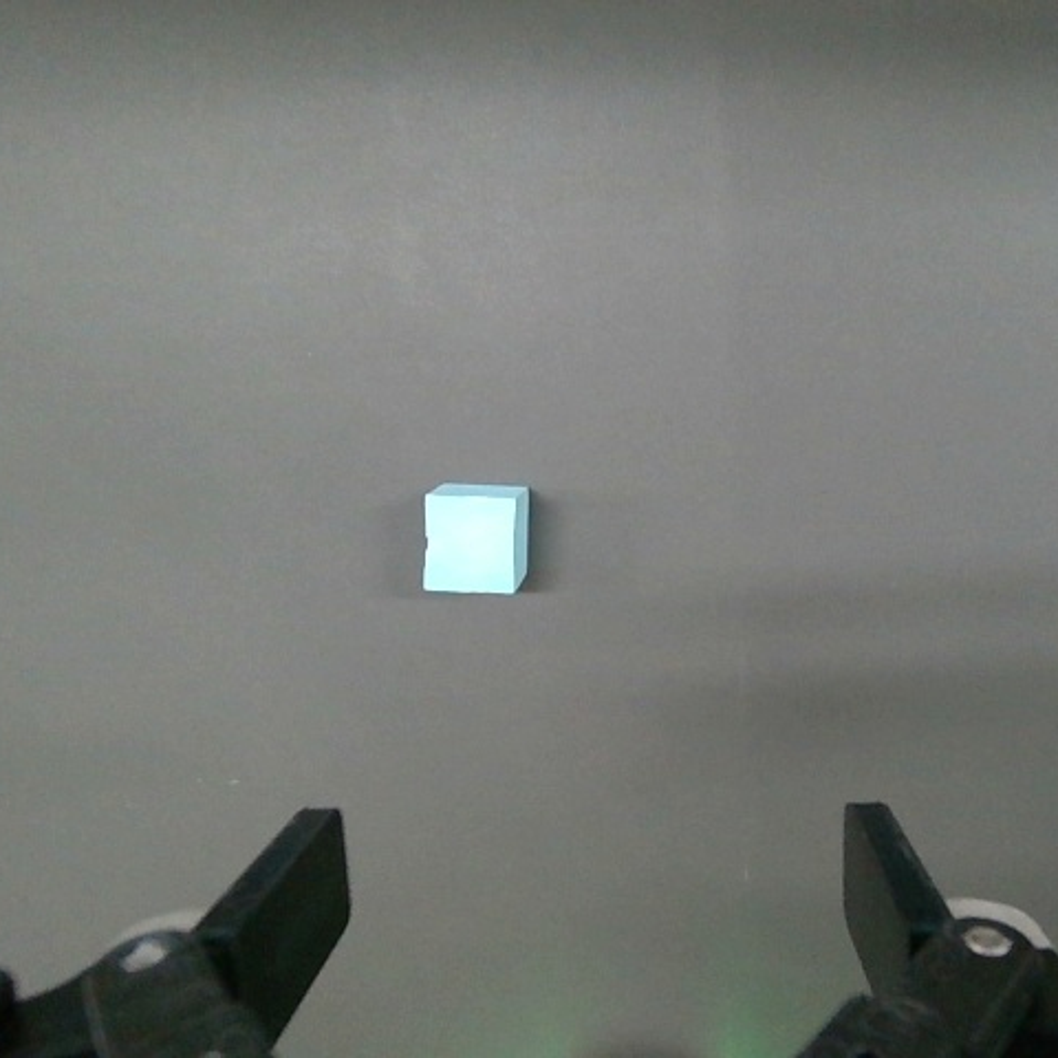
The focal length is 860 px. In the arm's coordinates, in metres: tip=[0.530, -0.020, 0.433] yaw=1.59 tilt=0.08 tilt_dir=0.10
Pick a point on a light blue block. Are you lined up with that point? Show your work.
Light blue block: pixel (477, 523)
Where the gripper would land: (634, 525)
Error right in the picture ≈ -0.098 m
Error up in the picture ≈ 0.012 m
Picture right, in the arm's axes = (cos(yaw), sin(yaw)) = (cos(1.59), sin(1.59)) = (-0.019, 1.000)
Picture up, in the arm's axes = (-sin(yaw), cos(yaw)) = (-1.000, -0.019)
Move = error right × picture right + error up × picture up = -0.098 × (-0.019, 1.000) + 0.012 × (-1.000, -0.019) = (-0.010, -0.098) m
New position = tip + move = (0.530, -0.020) + (-0.010, -0.098) = (0.520, -0.118) m
Length of the move = √((-0.010)² + (-0.098)²) = 0.099 m
Lined up (within 0.02 m)? 0.099 ≥ 0.02, so no
